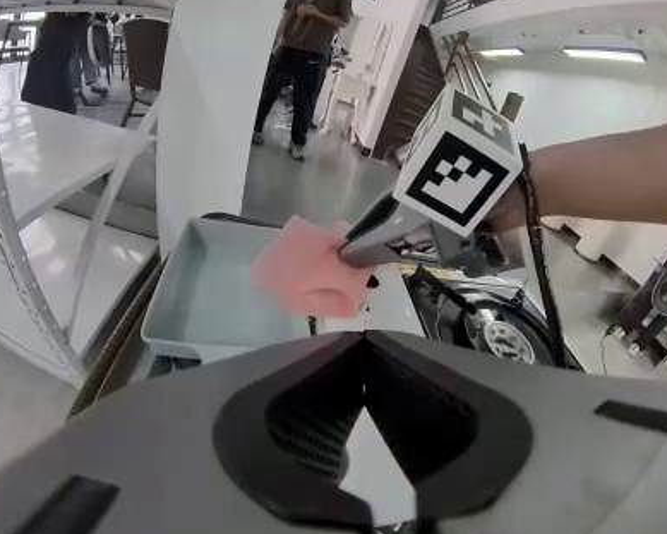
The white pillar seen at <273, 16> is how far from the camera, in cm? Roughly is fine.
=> 50 centimetres
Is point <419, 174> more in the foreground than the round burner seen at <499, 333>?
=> Yes
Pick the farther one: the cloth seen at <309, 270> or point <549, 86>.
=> Point <549, 86>
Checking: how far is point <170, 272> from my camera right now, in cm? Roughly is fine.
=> 28 centimetres
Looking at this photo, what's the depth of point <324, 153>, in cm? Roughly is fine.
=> 230 centimetres
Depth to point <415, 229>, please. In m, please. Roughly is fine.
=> 0.20 metres
